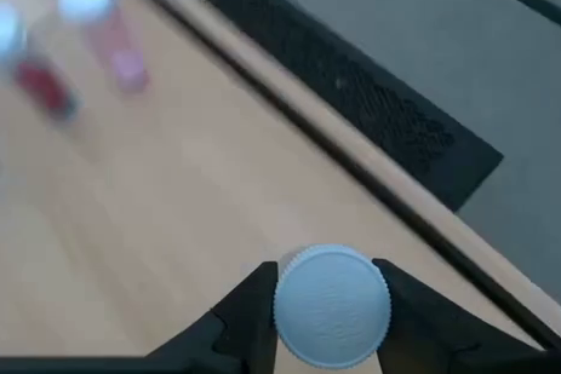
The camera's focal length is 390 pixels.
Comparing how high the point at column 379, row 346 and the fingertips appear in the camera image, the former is lower.
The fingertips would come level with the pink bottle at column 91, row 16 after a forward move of 12 centimeters.
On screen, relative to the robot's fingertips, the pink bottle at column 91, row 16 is higher.
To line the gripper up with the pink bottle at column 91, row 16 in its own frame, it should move 11 centimeters to the left and 8 centimeters up.
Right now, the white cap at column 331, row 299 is 3 centimeters from the gripper tips.
